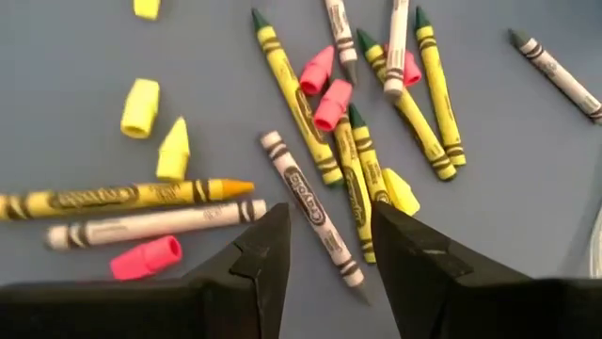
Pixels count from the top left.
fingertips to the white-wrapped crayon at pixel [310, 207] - 2.7cm.
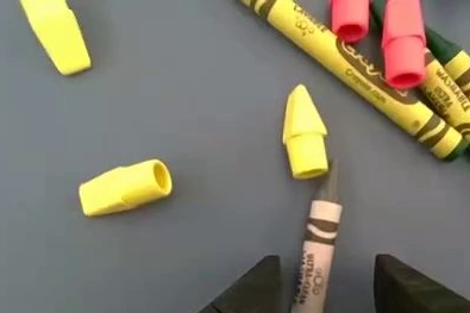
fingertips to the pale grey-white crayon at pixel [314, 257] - 0.9cm.
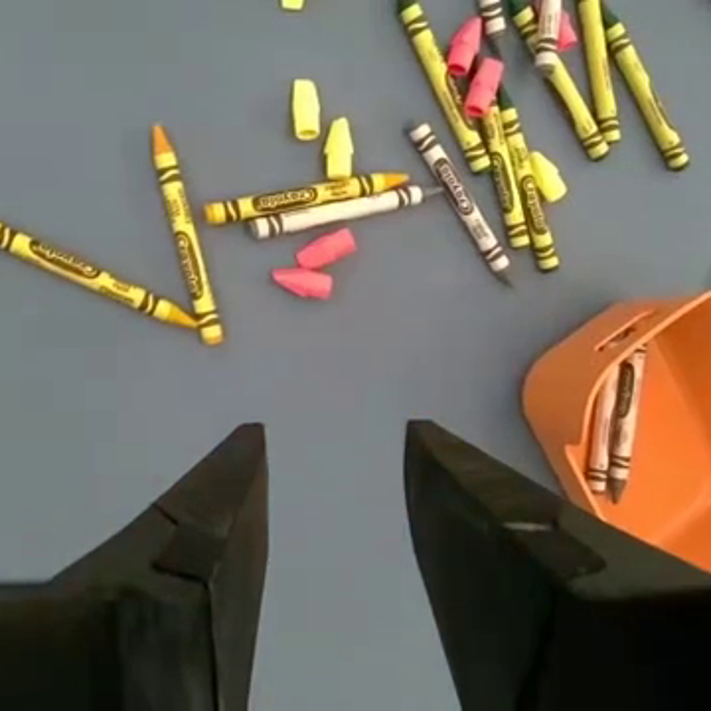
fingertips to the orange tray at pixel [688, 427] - 31.7cm.
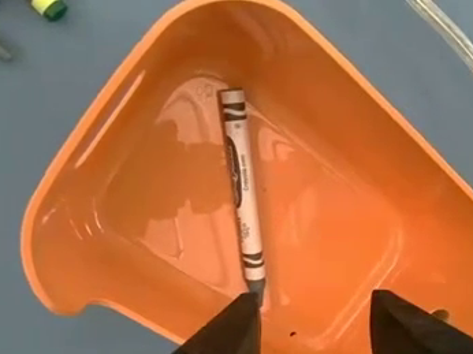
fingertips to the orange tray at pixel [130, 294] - 7.5cm.
